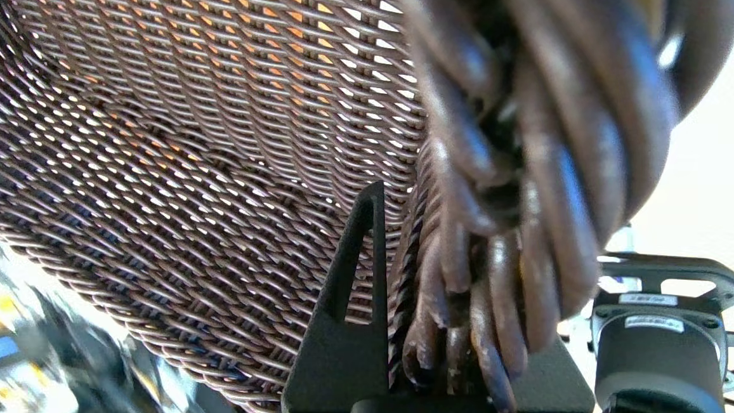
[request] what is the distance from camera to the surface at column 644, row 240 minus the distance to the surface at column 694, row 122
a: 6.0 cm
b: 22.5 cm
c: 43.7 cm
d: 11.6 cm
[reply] a
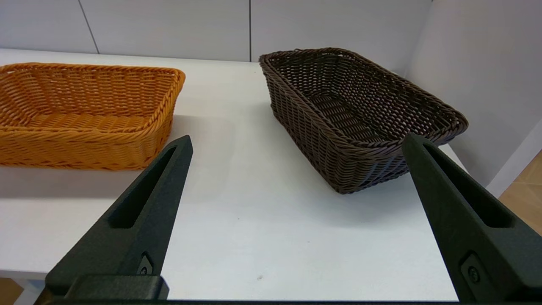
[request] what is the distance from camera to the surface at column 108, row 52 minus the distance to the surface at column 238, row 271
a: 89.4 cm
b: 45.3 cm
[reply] b
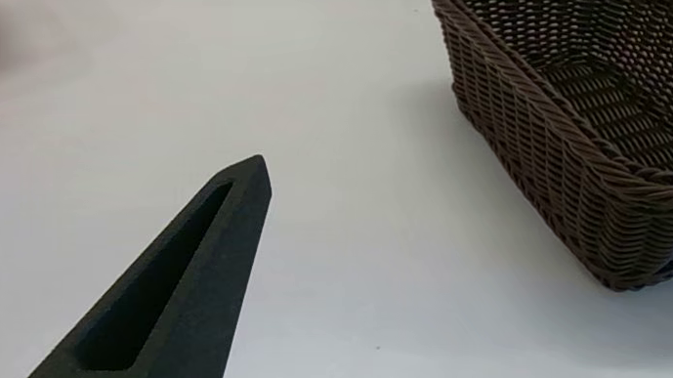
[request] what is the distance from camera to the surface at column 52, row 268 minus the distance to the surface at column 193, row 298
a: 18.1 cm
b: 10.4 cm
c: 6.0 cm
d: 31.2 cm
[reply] d
